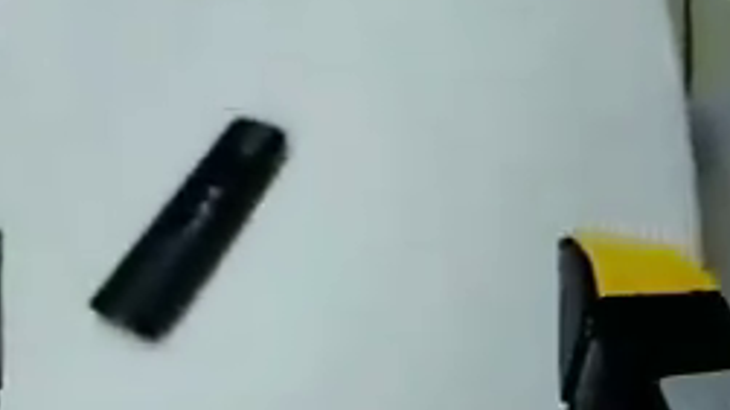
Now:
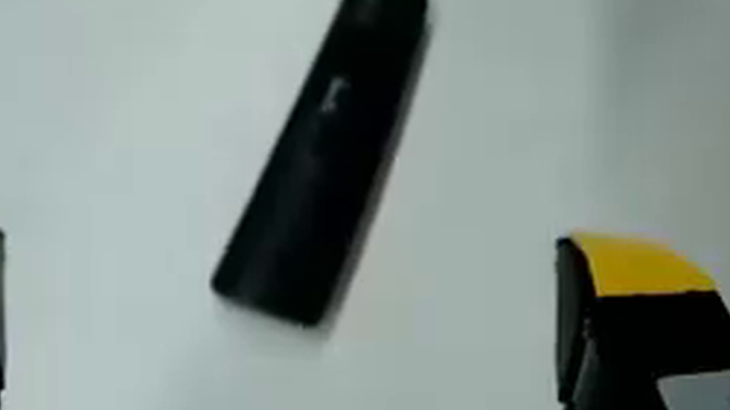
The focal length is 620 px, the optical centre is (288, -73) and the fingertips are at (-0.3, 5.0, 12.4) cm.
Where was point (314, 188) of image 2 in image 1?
[186, 251]
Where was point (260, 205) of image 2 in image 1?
[142, 259]
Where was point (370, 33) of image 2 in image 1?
[247, 160]
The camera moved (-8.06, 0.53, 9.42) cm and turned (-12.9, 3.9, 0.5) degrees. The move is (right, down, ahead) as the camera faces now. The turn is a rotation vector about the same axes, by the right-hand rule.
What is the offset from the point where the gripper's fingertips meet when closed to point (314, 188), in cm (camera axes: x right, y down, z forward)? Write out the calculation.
Match in image 1: (186, 251)
Lens distortion: too large to triangulate
Estimated depth ~ 20.1 cm
Right of the camera ~ 0.9 cm
Down from the camera ~ 9.0 cm
Offset = (right, down, depth) - fingertips = (0.9, 9.0, 20.1) - (-0.3, 5.0, 12.4) = (1.2, 4.0, 7.7) cm
Between the fingers? no
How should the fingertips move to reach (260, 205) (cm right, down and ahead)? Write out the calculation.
Match in image 1: (142, 259)
Lens distortion: too large to triangulate
Estimated depth ~ 19.7 cm
Right of the camera ~ -1.0 cm
Down from the camera ~ 9.5 cm
Offset = (right, down, depth) - fingertips = (-1.0, 9.5, 19.7) - (-0.3, 5.0, 12.4) = (-0.7, 4.5, 7.3) cm
Between the fingers? no
